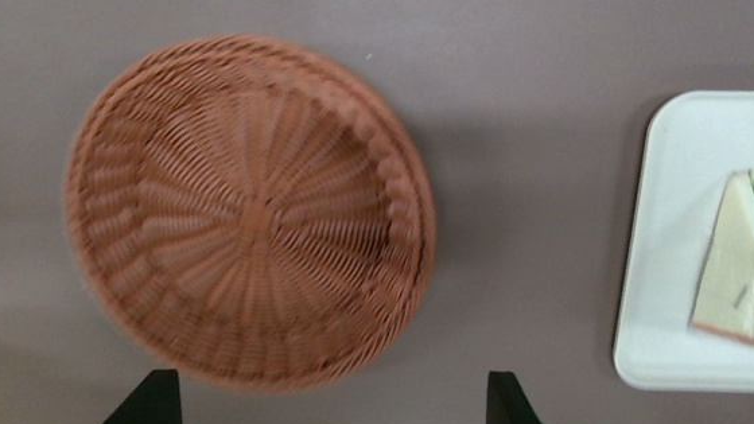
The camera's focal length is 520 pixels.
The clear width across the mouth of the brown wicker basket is 276 mm.
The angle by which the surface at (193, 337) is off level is 51°.
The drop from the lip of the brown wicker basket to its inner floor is 49 mm.
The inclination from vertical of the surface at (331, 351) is 34°.
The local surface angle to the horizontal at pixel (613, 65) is 0°.
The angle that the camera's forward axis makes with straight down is 17°.
